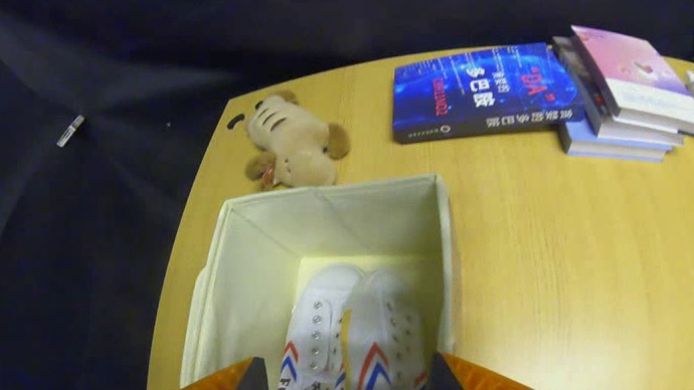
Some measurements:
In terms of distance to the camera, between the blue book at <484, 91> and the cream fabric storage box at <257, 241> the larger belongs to the blue book.
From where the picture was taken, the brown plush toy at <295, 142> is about 18.7 inches away.
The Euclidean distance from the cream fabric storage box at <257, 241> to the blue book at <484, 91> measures 14.6 inches.
